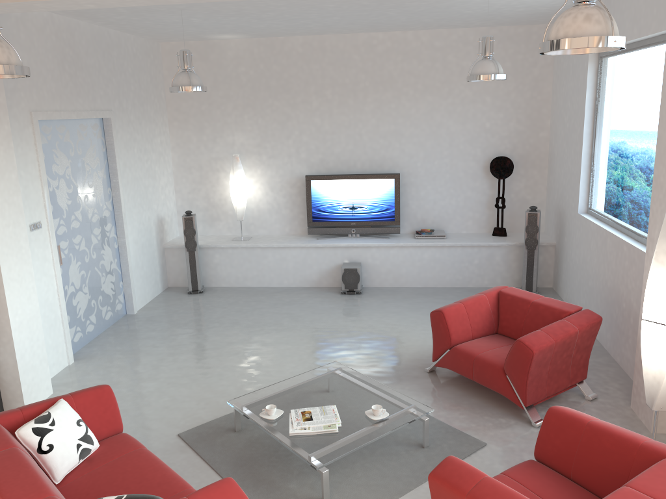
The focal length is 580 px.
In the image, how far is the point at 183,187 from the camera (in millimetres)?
8799

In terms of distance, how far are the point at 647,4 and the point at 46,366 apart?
6.15 m

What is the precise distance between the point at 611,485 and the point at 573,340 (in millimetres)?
1754

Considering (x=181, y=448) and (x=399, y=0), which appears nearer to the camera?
(x=181, y=448)

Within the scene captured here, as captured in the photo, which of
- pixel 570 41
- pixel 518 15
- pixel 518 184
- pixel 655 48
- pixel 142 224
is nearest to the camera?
pixel 570 41

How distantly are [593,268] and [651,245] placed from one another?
1.96 meters

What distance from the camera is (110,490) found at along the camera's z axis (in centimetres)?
332

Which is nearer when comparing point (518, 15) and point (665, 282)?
point (665, 282)

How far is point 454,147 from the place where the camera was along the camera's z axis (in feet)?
27.0

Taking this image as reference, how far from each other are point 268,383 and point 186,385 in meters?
0.77

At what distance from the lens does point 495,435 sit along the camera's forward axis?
14.5 ft

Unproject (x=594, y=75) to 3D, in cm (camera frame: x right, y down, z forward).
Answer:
(291, -194, 642)

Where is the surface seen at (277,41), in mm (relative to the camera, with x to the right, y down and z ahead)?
(-785, -2943, 8144)

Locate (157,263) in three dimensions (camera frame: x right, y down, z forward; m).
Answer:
(-2.49, 0.20, 8.18)

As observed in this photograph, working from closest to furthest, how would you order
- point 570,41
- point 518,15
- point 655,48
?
point 570,41, point 655,48, point 518,15

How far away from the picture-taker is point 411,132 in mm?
8243

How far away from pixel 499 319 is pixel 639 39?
2807 mm

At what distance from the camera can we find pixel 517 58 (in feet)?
25.8

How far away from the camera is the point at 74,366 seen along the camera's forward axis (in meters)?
5.91

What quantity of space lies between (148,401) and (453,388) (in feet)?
8.96

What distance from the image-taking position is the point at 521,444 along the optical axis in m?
4.30

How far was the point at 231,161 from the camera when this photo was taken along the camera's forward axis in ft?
28.3
